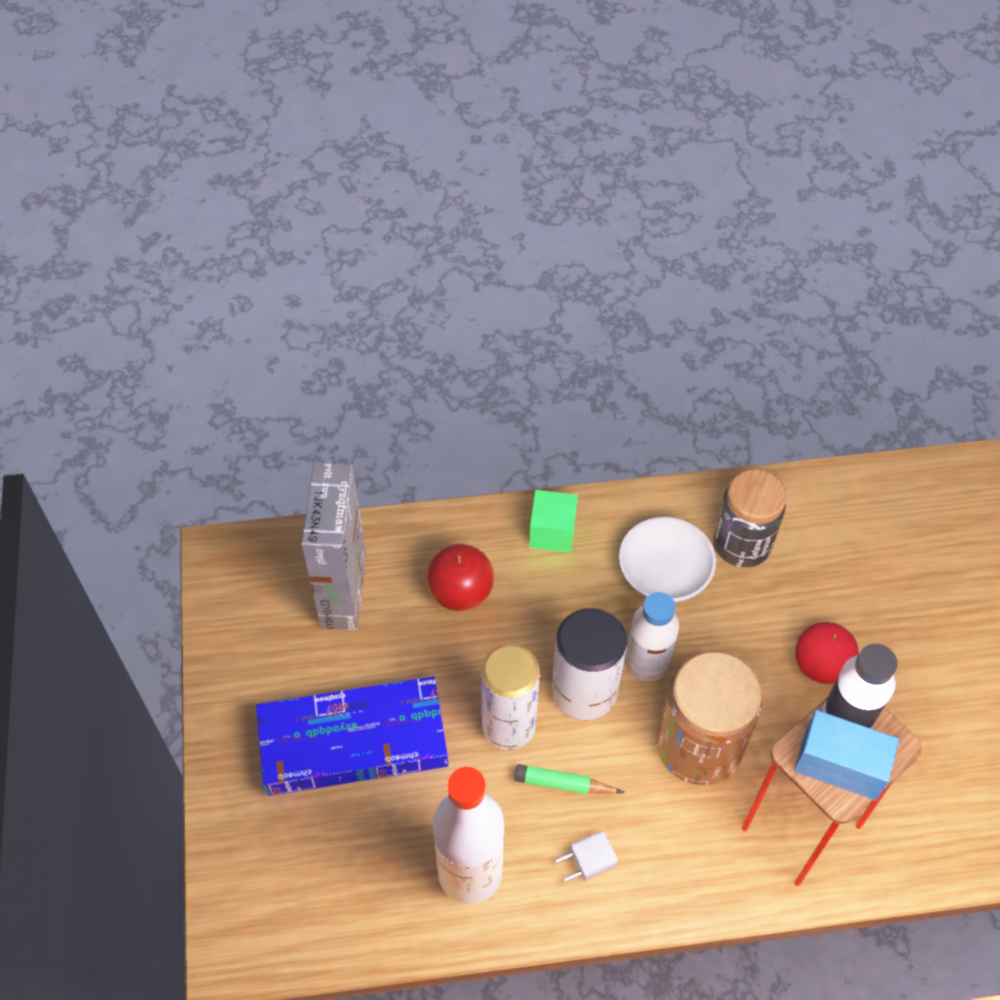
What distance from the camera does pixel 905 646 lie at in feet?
4.66

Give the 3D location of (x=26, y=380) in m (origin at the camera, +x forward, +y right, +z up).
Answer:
(2.724, -0.931, 0.235)

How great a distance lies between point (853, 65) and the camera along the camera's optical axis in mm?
3217

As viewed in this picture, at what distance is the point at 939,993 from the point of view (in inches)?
83.52

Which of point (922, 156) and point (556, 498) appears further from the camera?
point (922, 156)

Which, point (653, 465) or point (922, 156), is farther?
point (922, 156)

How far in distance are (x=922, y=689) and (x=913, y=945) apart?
0.94m

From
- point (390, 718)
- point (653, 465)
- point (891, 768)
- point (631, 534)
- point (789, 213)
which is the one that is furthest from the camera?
point (789, 213)

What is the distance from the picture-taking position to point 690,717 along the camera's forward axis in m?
1.24

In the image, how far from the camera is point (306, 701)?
53.11 inches

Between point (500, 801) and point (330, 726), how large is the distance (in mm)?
179

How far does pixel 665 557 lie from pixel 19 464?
158.7cm

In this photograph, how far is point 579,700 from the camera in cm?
133.2

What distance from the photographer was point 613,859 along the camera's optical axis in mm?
1278

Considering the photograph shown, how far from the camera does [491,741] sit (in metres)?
1.35

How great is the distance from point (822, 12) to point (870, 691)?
2.63 metres

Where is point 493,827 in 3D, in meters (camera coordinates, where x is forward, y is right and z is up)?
(1.157, -0.005, -0.273)
